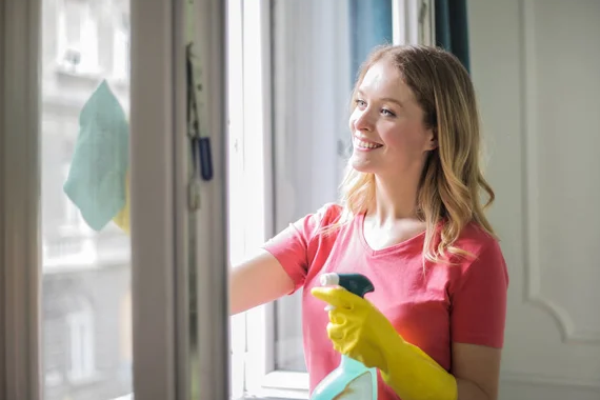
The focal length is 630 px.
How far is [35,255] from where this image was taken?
2.60ft

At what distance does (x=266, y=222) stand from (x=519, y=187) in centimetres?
94

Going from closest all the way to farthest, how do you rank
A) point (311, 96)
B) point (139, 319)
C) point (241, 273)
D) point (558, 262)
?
point (139, 319)
point (241, 273)
point (311, 96)
point (558, 262)

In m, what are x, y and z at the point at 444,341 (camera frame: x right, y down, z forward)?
(0.25, 0.25, 1.12)

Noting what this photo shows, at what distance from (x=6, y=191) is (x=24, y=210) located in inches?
1.5

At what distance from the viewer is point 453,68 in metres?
1.23

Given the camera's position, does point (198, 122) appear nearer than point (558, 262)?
Yes

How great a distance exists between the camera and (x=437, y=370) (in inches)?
41.6

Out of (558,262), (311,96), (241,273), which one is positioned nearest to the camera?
(241,273)

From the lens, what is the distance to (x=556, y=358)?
2.05 metres

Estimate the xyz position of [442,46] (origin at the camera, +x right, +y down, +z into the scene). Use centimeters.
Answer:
(41, -44, 180)

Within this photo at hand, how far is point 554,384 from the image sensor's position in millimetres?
2049

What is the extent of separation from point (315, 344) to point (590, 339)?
1.22 metres

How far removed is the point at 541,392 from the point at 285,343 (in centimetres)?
94

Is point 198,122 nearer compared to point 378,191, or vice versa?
point 198,122

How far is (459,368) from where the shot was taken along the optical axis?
43.5 inches

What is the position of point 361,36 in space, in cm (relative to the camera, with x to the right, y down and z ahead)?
(17, -45, 173)

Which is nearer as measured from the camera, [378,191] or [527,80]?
[378,191]

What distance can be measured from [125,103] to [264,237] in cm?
94

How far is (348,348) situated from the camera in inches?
39.6

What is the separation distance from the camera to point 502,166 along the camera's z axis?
6.92ft

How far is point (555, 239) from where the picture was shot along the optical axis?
2059mm

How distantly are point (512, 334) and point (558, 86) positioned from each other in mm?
824
